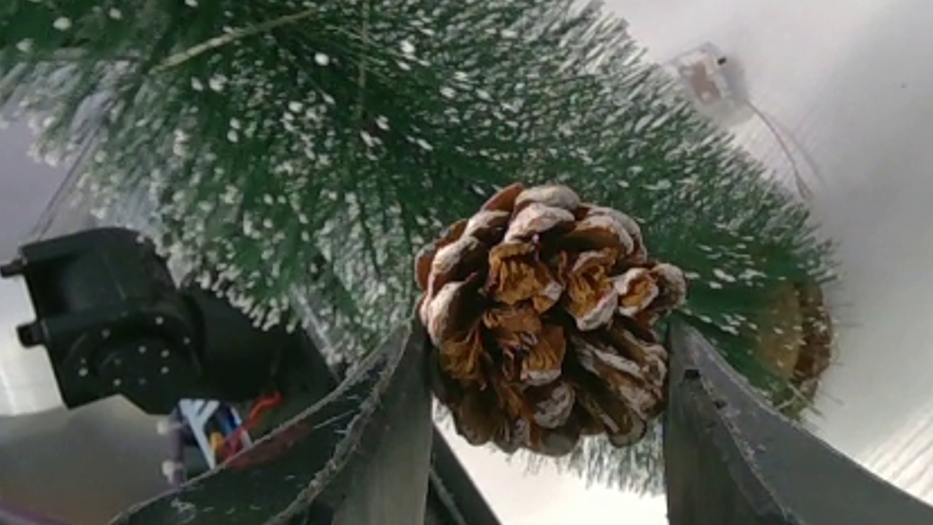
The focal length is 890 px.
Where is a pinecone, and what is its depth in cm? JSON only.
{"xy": [544, 303], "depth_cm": 12.6}
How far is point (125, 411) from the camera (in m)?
0.628
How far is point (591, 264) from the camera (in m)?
0.128
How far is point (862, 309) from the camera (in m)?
0.368
